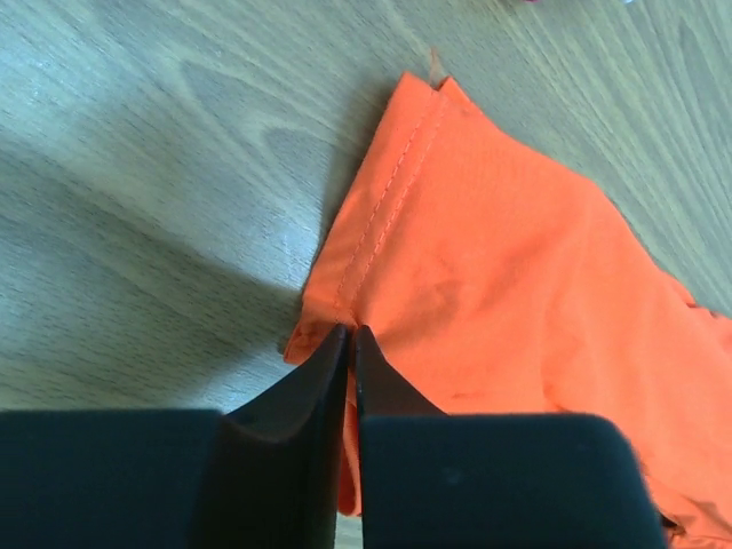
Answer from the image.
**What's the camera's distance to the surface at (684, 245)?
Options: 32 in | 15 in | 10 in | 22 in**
10 in

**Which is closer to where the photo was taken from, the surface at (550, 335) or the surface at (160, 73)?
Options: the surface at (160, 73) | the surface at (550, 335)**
the surface at (160, 73)

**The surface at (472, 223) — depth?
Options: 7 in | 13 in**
7 in

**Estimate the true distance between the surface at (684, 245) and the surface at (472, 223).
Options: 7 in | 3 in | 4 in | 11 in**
7 in

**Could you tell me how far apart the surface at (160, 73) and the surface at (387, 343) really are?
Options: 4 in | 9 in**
4 in

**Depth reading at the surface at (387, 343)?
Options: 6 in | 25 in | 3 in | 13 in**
6 in

